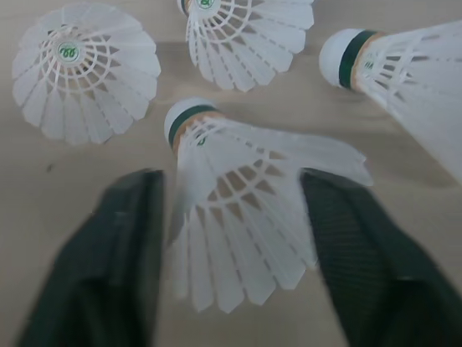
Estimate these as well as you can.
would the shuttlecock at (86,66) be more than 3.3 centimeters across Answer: Yes
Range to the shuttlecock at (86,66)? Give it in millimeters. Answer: 157
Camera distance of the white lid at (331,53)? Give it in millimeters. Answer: 147
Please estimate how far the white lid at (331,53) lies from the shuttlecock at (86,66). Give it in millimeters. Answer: 114
